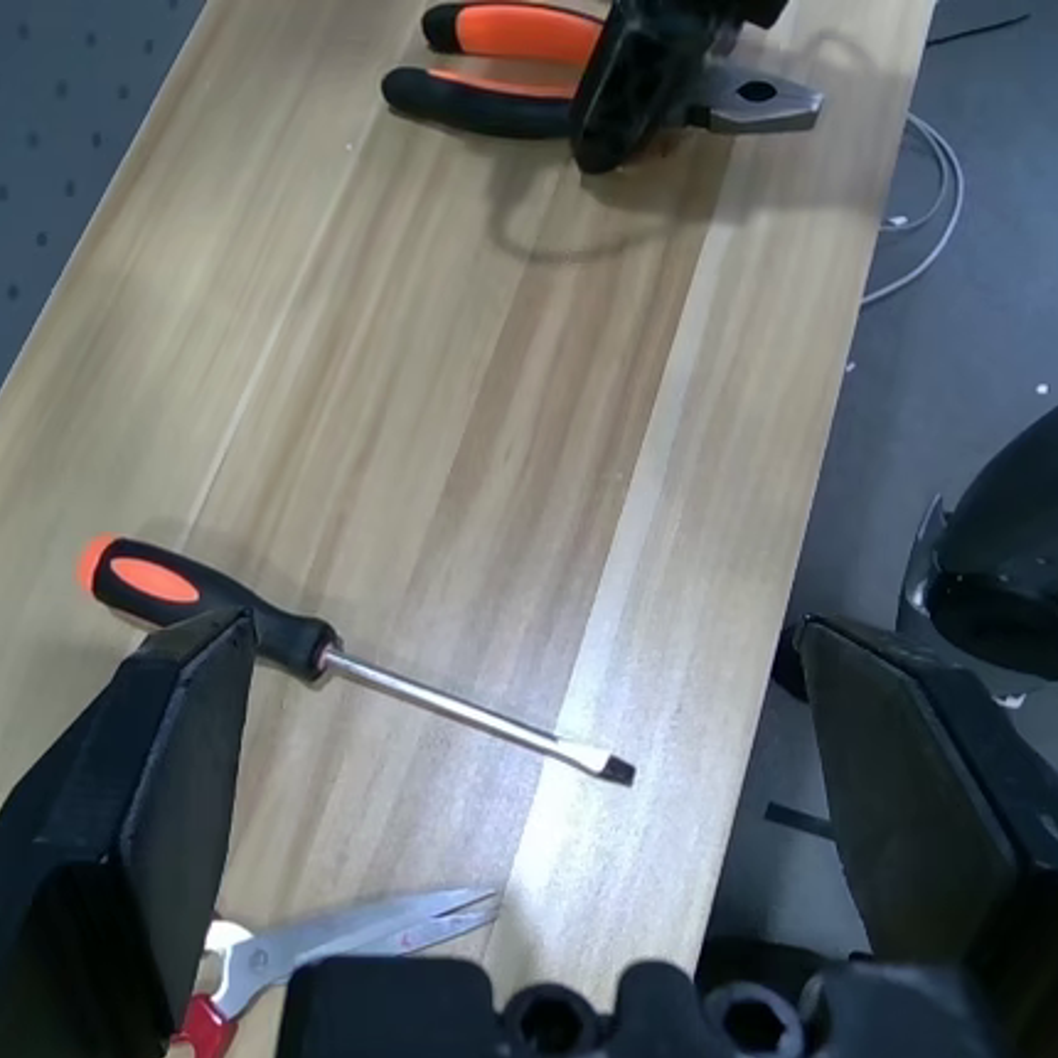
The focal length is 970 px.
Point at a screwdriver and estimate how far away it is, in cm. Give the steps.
Pixel: (139, 579)
Opposite edges: (84, 559), (633, 778)
Size in pixels = sqrt((633 - 84)^2 + (778 - 559)^2) = 591 px
Real size: about 17.9 cm
Depth = focal length * real size / size in pixels = 970 * 17.9 / 591 = 29.4 cm
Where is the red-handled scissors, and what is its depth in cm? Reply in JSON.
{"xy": [407, 923], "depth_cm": 26.1}
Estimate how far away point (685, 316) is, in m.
0.313
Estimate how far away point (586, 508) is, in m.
0.297
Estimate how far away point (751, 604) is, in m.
0.277
